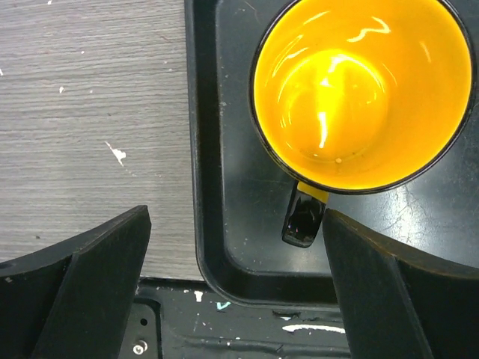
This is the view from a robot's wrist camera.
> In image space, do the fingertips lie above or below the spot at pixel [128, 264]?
above
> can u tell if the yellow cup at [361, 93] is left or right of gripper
right
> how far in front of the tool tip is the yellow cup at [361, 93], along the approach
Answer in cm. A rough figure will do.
5
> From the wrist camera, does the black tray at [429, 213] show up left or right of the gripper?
right
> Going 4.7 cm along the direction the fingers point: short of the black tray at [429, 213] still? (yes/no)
no
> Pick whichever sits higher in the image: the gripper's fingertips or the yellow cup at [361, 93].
the yellow cup at [361, 93]
